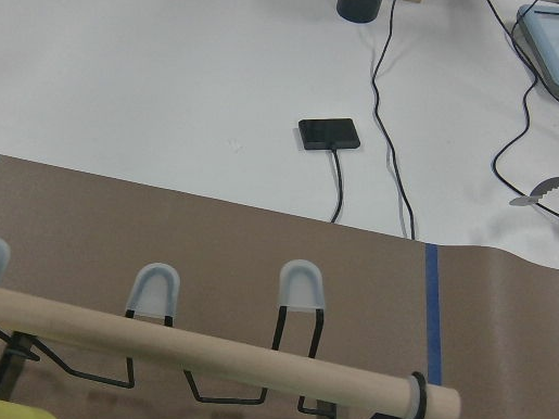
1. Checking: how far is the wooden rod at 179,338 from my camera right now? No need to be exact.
182 mm
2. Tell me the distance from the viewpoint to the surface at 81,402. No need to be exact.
329 mm
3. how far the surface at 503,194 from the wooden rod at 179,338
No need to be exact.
568 mm
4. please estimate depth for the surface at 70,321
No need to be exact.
180 mm
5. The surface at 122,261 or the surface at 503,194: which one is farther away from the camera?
the surface at 503,194
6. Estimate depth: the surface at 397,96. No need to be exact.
744 mm
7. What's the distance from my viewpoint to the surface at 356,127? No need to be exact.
691 mm
